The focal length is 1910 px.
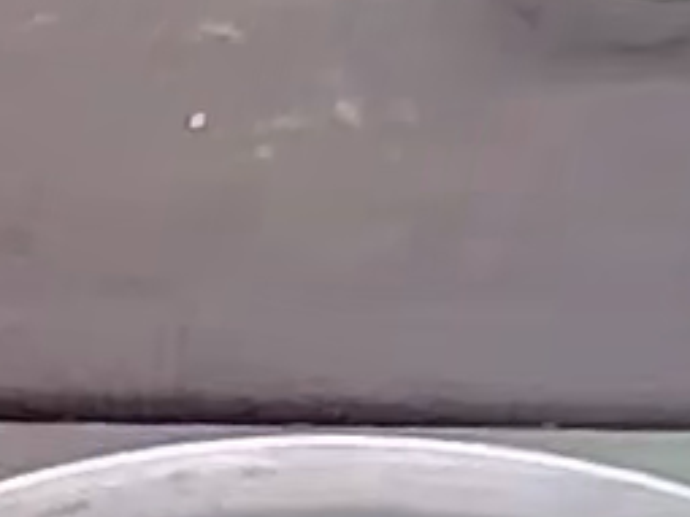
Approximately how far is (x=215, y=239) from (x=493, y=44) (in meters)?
0.077

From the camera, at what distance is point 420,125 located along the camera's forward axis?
377 mm

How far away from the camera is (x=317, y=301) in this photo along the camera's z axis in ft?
1.145

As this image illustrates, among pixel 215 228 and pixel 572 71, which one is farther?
pixel 572 71

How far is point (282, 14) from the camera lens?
15.09 inches

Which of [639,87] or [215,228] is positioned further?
[639,87]

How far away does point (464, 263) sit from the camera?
36.0cm

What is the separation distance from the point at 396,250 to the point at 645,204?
5.3cm

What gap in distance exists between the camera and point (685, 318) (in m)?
0.366

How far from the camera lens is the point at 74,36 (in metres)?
0.372

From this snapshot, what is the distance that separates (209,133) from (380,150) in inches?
1.32

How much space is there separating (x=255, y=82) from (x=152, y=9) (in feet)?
0.085

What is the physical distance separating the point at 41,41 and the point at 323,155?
5.9 centimetres

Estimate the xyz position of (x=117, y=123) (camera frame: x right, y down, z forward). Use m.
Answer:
(-0.043, -0.026, 0.362)

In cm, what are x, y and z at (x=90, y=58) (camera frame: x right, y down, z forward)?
(-4.9, -3.9, 36.9)

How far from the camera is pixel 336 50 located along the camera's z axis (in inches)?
15.02

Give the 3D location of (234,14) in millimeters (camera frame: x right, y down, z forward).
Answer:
(-22, -49, 381)

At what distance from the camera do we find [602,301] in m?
0.364

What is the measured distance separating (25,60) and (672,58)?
0.131m

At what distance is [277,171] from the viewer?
36.5 centimetres
